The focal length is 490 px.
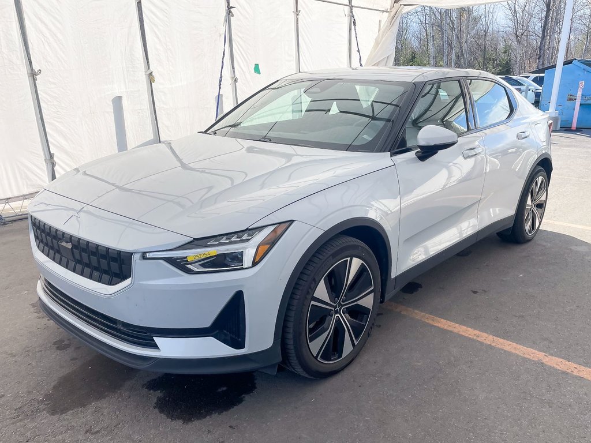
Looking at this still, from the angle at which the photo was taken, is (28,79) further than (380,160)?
Yes

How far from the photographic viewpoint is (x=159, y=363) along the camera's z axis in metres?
2.18

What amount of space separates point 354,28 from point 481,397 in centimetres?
970

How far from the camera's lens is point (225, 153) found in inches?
122

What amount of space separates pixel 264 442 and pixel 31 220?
180 centimetres

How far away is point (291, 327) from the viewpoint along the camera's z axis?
234cm

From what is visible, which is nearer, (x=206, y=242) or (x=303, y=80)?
(x=206, y=242)

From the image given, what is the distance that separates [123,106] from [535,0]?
48.7m

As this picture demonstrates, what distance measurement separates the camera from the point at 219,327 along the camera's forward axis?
2.19m

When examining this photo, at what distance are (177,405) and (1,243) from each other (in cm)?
360

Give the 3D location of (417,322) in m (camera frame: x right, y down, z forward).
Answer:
(0.83, 0.69, 3.34)

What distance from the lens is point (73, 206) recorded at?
8.27 feet

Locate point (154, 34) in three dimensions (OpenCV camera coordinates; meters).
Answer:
(-2.17, -2.88, 7.54)

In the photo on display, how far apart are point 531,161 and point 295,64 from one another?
6.53 m

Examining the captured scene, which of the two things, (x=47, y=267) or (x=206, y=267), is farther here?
(x=47, y=267)

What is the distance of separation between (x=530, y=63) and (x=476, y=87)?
5413 centimetres

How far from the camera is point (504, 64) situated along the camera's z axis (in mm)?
34125

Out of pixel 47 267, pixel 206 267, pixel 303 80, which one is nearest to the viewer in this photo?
pixel 206 267

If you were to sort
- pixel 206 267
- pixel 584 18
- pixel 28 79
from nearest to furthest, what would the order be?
pixel 206 267 → pixel 28 79 → pixel 584 18

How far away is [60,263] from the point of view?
98.9 inches

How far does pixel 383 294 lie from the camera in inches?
118

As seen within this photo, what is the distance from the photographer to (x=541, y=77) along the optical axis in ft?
71.3

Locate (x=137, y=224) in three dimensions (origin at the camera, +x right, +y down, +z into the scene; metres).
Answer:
(-0.71, 0.01, 2.21)
